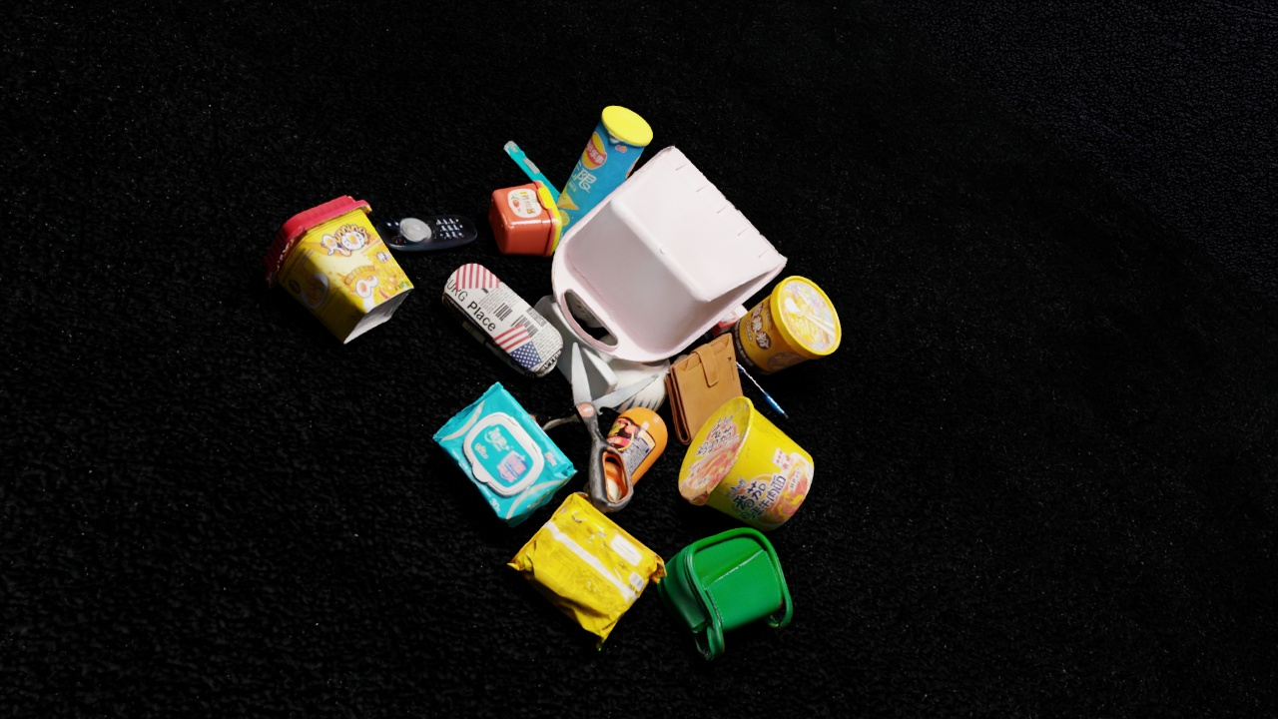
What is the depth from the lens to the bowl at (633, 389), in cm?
114.7
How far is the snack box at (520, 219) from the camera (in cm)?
122.9
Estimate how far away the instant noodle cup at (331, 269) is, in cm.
100.4
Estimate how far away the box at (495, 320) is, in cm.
108.5
